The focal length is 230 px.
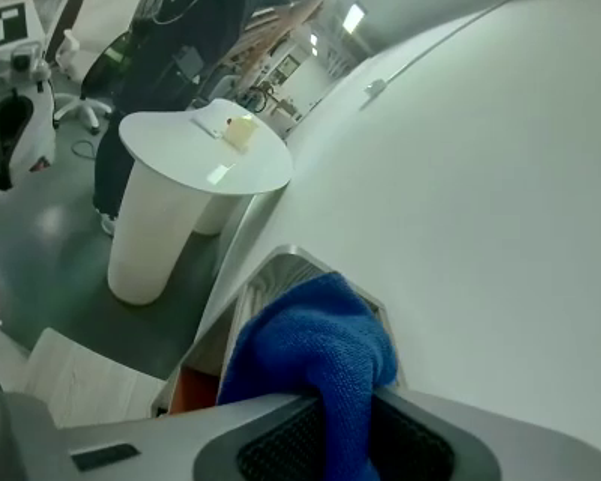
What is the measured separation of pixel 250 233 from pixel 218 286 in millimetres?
305

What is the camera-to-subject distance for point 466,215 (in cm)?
20.4

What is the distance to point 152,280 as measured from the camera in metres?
0.905

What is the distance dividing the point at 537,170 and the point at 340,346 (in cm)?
26.0

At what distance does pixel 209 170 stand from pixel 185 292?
711 mm

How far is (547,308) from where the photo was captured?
0.094 metres

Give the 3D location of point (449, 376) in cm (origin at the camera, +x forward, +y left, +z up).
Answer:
(12.8, -11.1, -10.3)

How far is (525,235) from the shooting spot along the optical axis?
137 mm

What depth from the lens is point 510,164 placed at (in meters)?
0.185

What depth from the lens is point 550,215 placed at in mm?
123

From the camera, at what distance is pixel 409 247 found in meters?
0.248

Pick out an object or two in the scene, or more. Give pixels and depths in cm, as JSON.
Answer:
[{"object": "bunched blue microfibre cloth", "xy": [316, 350], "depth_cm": 9.5}]

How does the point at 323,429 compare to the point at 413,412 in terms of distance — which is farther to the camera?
the point at 323,429

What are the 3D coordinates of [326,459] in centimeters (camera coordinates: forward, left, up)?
(7.8, -0.7, -10.3)

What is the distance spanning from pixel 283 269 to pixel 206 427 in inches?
5.37

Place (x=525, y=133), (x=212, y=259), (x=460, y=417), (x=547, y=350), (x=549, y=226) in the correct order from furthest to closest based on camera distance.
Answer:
1. (x=212, y=259)
2. (x=525, y=133)
3. (x=549, y=226)
4. (x=547, y=350)
5. (x=460, y=417)

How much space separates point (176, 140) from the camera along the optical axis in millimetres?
687

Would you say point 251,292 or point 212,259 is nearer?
point 251,292
